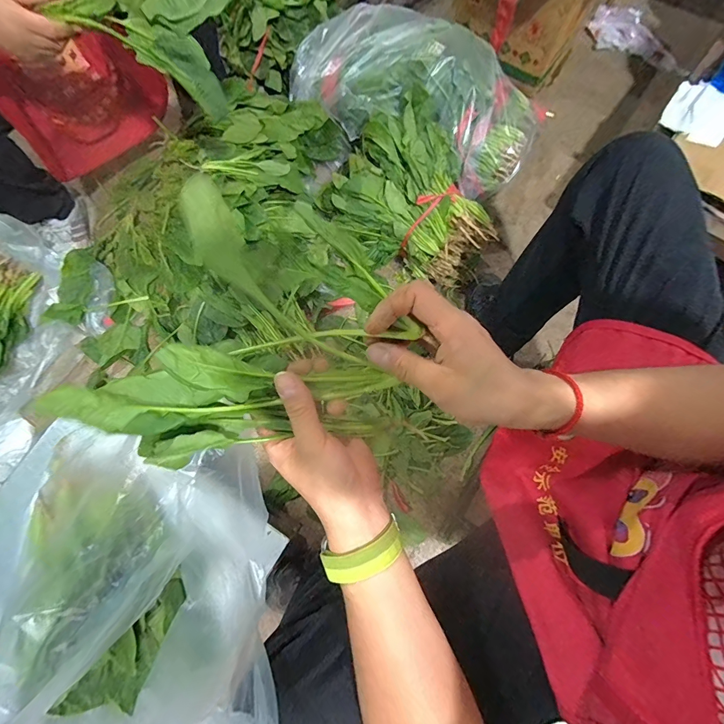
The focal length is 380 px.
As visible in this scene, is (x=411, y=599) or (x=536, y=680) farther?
(x=536, y=680)

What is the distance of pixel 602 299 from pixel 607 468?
0.760ft

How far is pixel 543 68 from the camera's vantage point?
40.95 inches

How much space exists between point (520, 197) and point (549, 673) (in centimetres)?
102.9

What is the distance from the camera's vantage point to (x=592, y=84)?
113.0 cm

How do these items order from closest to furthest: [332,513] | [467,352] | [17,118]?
[467,352] → [332,513] → [17,118]

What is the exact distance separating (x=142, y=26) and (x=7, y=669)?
895 millimetres

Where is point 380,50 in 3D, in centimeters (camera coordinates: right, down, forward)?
(4.2, -70.7, 85.3)

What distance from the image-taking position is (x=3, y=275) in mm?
960

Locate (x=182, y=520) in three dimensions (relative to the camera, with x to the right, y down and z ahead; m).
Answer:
(-0.247, 0.219, 0.518)

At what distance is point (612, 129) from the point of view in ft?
3.671

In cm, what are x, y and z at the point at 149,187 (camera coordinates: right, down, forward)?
(-54.2, -44.6, 95.9)

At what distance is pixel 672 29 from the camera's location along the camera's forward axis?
3.882 ft

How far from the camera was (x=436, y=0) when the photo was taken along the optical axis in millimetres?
1286

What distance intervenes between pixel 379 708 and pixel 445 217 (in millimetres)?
790

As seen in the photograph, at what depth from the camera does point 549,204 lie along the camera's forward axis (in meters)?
0.998

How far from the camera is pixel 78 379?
94.0cm

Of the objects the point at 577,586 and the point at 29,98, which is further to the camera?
the point at 29,98

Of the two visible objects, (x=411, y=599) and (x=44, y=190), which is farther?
(x=44, y=190)

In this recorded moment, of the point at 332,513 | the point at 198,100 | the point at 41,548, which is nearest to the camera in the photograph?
the point at 332,513

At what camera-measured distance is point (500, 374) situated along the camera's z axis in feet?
0.880

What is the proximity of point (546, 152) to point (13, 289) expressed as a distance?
1467 millimetres

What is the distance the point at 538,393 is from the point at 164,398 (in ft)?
0.975
